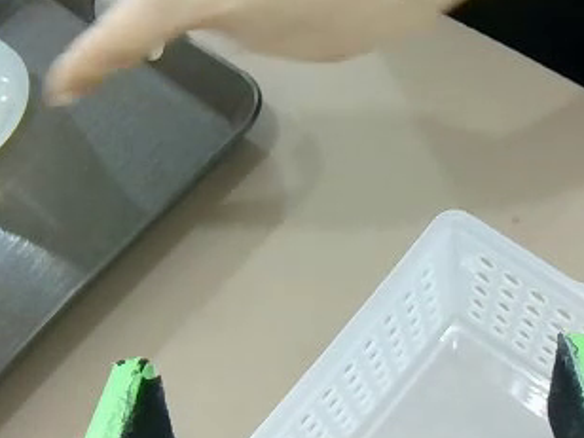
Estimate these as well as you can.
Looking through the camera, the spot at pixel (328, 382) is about 25cm away.
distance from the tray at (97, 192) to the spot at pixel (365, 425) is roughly 21cm
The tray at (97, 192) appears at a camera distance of 40cm.
